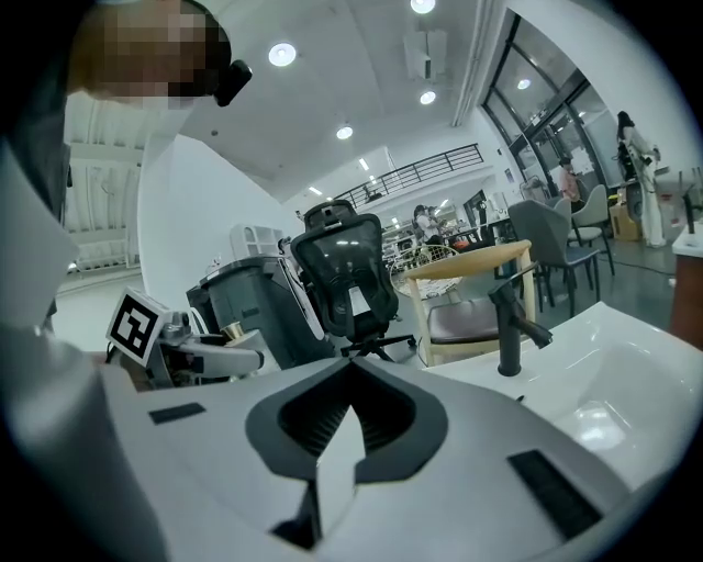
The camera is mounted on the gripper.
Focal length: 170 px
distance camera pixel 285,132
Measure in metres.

Approximately 3.70m

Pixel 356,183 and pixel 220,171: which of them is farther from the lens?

Pixel 356,183

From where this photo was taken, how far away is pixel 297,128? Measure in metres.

Approximately 3.73m

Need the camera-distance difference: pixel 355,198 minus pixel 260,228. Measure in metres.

Approximately 3.05m

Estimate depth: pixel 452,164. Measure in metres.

Approximately 4.36m

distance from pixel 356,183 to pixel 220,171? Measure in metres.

Approximately 4.51m

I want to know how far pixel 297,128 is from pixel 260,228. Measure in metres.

Approximately 3.74m

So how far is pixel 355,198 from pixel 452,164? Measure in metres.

Approximately 3.52m

